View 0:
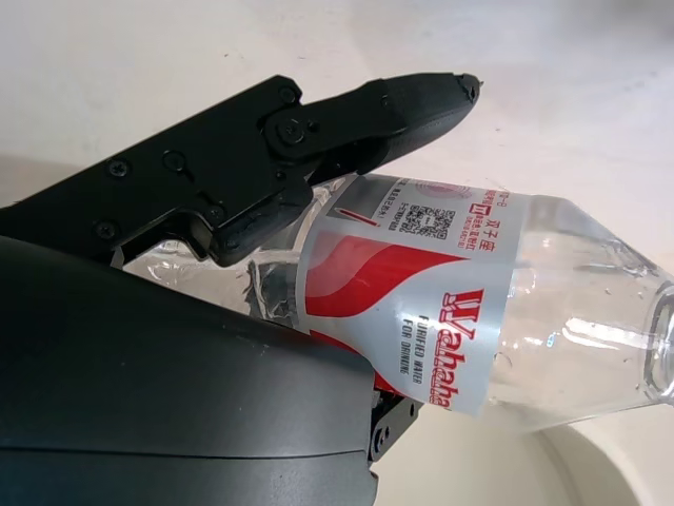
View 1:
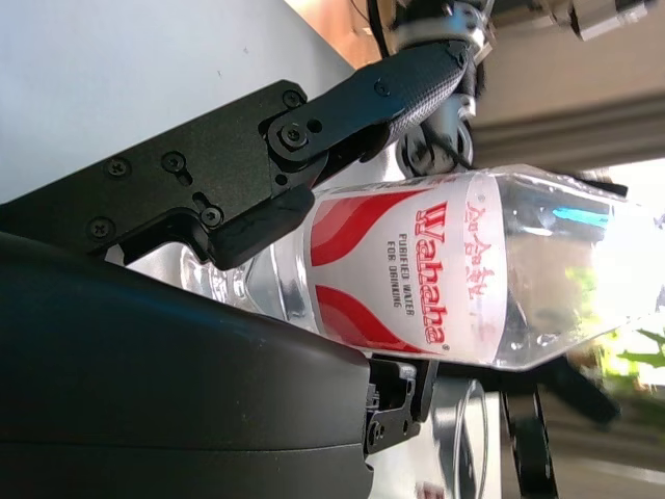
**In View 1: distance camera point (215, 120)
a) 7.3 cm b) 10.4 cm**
a

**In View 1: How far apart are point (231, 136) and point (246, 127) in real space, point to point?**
0.4 cm

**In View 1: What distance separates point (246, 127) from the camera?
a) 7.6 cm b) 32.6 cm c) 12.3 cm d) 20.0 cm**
a

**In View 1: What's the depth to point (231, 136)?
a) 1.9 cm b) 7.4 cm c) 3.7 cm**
b

